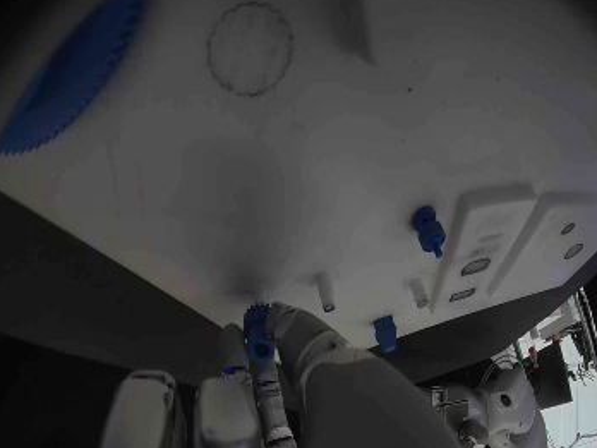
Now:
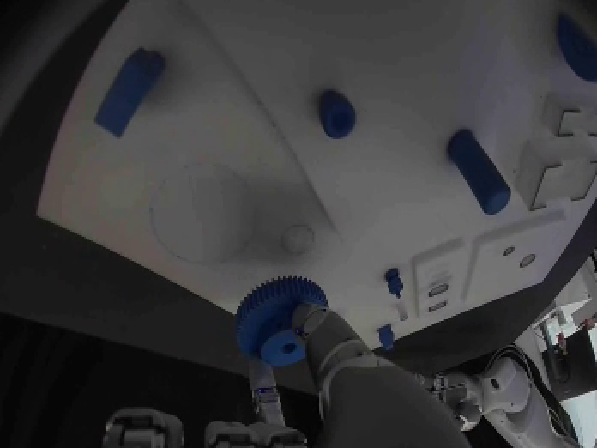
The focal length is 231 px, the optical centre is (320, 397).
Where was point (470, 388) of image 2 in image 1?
[473, 405]
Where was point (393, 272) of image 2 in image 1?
[428, 212]
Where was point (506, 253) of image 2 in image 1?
[565, 231]
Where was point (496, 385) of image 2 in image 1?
[507, 402]
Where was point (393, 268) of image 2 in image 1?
[428, 207]
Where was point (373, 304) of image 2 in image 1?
[378, 274]
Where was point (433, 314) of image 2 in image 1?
[451, 307]
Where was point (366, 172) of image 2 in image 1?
out of view
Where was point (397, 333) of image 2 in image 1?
[400, 329]
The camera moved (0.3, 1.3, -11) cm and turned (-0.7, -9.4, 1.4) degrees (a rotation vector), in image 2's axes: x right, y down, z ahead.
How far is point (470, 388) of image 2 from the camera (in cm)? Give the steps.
Same point in image 1: (473, 405)
Lens distortion: too large to triangulate
Depth by eye ≈ 36.4 cm
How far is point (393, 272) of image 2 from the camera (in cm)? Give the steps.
Same point in image 1: (428, 212)
Lens distortion: too large to triangulate
Depth by eye ≈ 19.5 cm
